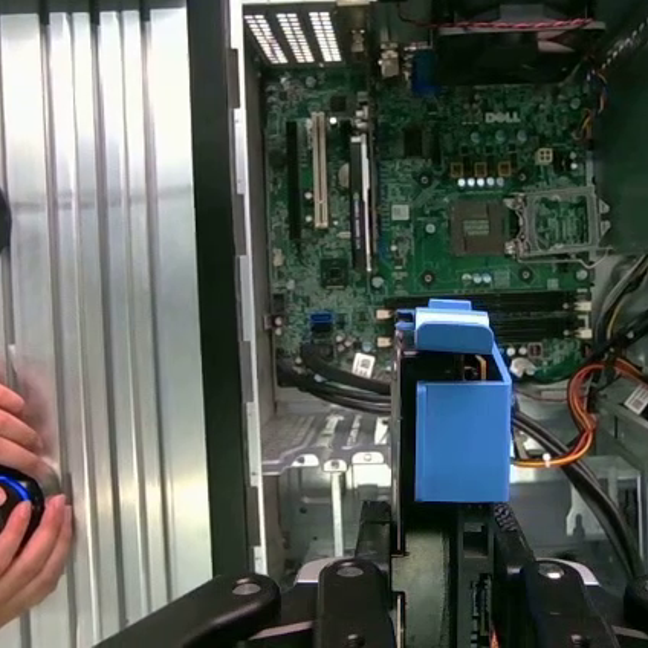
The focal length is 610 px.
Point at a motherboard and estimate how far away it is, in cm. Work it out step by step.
Position in the image: (411, 196)
Opposite edges: (270, 224), (600, 214)
Apparent span = √((600 - 270)² + (224 - 214)²) = 330 px
Actual span ≈ 24.7 cm
Depth = focal length × actual span / apparent span = 610 × 24.7 / 330 = 45.7 cm
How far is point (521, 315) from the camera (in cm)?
46.2
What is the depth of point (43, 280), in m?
0.48
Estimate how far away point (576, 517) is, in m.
0.43
